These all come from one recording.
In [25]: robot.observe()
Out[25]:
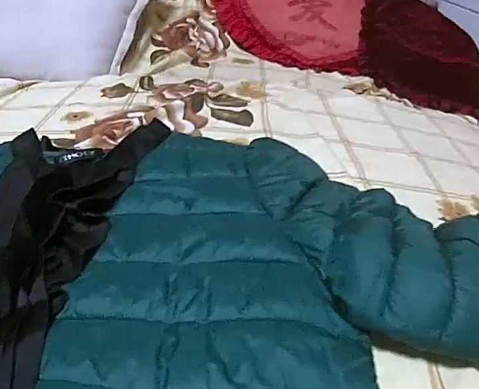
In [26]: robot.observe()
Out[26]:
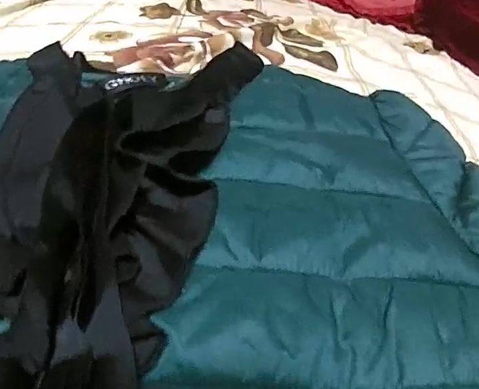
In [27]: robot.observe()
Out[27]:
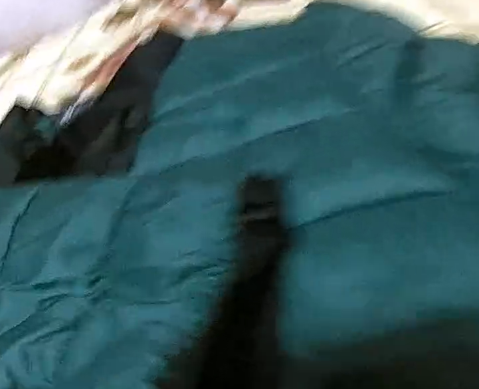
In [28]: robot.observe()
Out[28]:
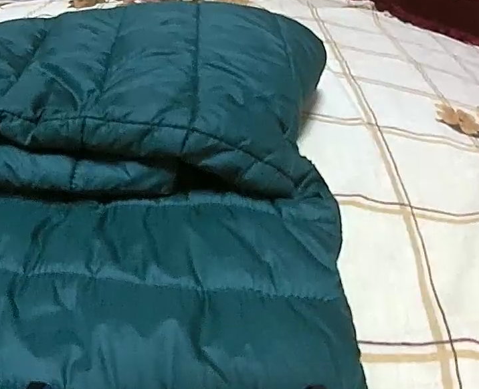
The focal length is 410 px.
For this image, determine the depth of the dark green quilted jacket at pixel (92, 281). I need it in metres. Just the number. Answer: 0.143
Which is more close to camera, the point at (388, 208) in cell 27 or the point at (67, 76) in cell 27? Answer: point at (388, 208) in cell 27
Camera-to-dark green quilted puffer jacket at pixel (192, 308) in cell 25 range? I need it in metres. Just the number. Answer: 0.237
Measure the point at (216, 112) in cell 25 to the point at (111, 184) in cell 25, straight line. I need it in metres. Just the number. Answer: 0.277
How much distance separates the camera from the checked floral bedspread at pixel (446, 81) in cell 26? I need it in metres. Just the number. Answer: 0.508
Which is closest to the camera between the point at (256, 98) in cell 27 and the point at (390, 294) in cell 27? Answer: point at (390, 294) in cell 27
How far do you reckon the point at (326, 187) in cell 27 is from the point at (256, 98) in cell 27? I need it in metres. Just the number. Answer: 0.072
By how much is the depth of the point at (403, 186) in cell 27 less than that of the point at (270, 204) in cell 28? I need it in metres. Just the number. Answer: 0.046
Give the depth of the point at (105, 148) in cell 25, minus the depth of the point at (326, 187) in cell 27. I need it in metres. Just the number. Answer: 0.290
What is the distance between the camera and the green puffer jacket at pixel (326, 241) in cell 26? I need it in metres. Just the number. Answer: 0.174
